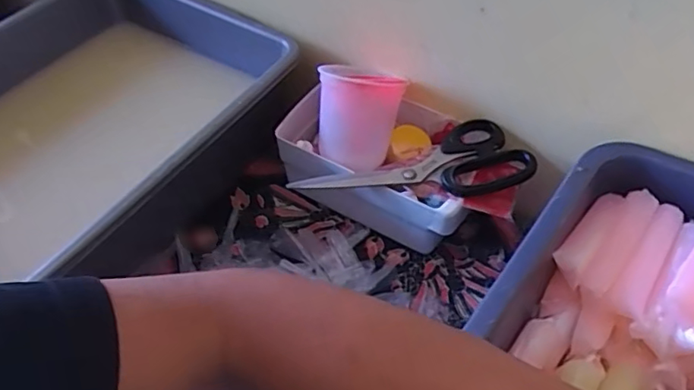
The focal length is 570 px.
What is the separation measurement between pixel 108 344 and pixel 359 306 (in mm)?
128

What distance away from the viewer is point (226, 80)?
69.8cm

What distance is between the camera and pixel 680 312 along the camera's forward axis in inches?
16.16

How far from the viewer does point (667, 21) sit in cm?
41.0

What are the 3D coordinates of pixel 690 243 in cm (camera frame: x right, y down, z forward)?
(26.4, 3.8, 44.2)

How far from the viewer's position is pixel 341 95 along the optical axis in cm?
53.2

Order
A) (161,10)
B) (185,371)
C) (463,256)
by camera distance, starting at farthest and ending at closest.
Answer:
(161,10), (463,256), (185,371)

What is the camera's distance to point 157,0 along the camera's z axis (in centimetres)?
68.3

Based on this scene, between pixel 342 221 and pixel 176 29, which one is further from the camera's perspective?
pixel 176 29

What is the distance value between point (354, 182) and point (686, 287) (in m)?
0.273

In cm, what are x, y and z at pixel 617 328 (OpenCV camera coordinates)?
(20.5, 10.1, 43.5)

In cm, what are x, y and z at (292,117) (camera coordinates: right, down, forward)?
(-5.5, -7.9, 58.5)

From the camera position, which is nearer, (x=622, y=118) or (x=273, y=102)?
(x=622, y=118)

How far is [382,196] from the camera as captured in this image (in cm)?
52.6

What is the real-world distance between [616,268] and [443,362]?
8.28 inches

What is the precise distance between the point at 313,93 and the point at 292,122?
0.039 m

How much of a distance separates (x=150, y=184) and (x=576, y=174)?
34.6cm

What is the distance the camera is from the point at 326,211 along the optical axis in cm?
61.6

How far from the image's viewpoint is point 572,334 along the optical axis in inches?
17.49

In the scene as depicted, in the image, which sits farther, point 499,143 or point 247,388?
point 499,143

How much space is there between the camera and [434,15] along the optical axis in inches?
29.07

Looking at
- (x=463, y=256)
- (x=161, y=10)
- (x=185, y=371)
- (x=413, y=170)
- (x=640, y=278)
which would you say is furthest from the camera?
(x=161, y=10)

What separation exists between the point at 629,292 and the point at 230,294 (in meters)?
0.297
